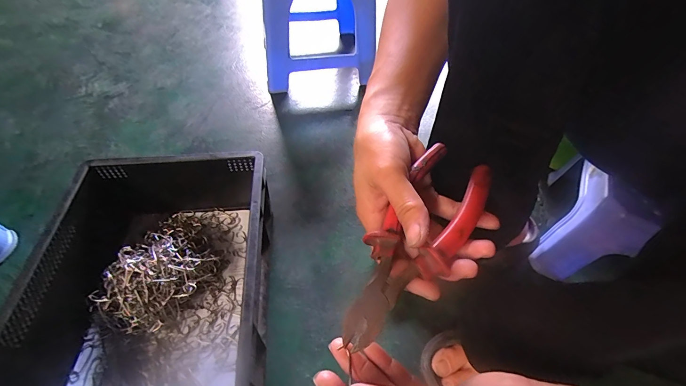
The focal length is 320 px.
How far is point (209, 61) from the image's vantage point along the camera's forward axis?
0.818 m

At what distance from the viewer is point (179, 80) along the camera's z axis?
783 millimetres

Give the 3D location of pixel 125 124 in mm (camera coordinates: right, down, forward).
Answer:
(-458, -145, 672)

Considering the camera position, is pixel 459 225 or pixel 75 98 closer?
pixel 459 225

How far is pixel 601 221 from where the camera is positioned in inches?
15.68

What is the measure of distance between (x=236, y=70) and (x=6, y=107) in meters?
0.487

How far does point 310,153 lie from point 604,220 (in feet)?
1.556

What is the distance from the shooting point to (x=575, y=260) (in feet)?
1.432

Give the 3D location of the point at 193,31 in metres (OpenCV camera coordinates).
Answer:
(-0.440, -0.477, 0.940)

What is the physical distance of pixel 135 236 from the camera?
513mm

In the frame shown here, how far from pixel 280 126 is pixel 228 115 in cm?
11.8

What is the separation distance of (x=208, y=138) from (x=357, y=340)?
0.582 m

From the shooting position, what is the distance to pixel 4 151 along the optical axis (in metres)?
0.608

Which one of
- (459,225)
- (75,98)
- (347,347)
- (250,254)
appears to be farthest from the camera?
(75,98)

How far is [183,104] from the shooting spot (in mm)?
721

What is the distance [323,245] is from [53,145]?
0.563 m

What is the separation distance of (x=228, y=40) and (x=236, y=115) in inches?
13.91

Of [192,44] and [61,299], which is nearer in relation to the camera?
[61,299]

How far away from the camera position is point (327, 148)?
0.652 m

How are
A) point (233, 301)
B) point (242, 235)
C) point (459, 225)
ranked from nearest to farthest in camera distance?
point (459, 225), point (233, 301), point (242, 235)

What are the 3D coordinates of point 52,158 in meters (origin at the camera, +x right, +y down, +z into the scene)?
(-0.542, -0.065, 0.596)

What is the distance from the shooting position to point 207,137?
25.87 inches

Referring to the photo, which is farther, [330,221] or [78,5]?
[78,5]
